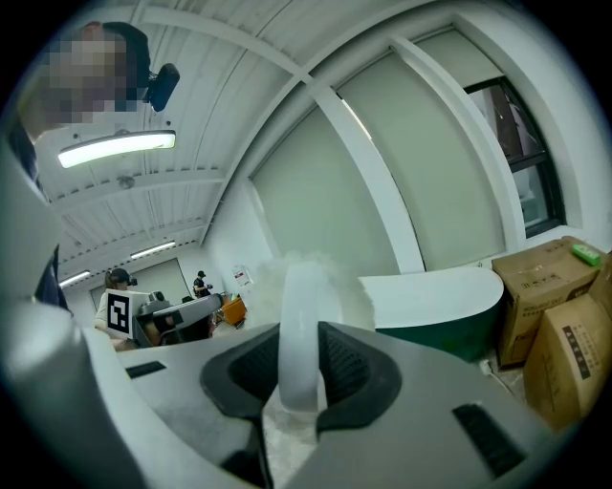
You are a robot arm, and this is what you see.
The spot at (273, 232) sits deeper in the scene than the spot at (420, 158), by 1.26 m.
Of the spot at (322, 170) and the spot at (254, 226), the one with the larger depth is the spot at (254, 226).
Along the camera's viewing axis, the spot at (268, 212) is 2.07 m out.
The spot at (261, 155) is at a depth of 1.71 m.
